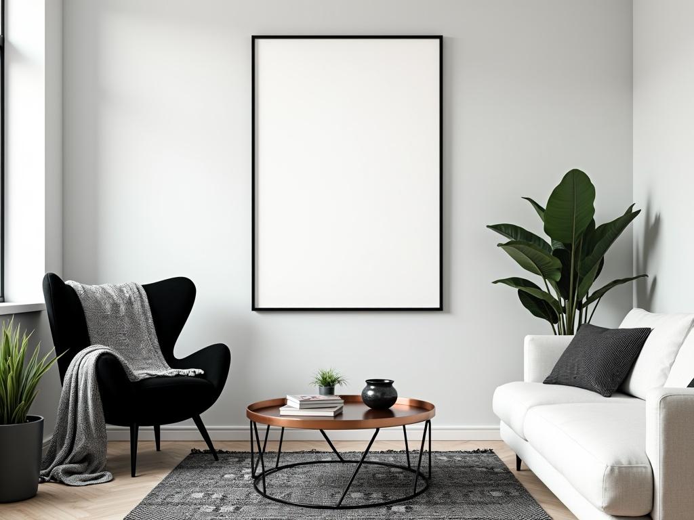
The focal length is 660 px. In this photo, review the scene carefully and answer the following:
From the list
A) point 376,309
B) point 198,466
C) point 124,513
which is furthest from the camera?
point 376,309

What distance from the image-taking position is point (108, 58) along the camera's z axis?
423 centimetres

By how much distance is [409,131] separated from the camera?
4.20 meters

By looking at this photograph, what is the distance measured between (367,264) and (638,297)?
1711mm

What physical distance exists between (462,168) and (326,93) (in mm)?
997

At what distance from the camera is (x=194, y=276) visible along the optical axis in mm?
4203

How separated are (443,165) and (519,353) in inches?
51.1

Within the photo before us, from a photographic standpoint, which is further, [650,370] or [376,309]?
[376,309]

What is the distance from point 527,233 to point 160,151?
2359 mm

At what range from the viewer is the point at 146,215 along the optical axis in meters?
4.21

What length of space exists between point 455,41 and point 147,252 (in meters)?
2.39

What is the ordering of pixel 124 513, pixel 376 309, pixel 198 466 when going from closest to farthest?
pixel 124 513 → pixel 198 466 → pixel 376 309

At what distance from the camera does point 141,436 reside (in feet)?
13.6

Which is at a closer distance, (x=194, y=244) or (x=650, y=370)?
(x=650, y=370)

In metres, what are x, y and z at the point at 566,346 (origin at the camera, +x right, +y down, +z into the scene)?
(1.14, 0.45, 3.42)

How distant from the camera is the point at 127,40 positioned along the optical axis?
166 inches

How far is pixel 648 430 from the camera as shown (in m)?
1.98

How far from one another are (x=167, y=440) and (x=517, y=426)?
2.27 m

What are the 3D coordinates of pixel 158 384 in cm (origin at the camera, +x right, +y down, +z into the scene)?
(-95, 63, 331)

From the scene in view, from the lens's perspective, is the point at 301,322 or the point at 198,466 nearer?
the point at 198,466

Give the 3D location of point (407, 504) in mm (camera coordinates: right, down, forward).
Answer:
(255, 1029, 2762)

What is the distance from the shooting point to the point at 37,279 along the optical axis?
397 cm

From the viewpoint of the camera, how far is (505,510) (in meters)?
2.70
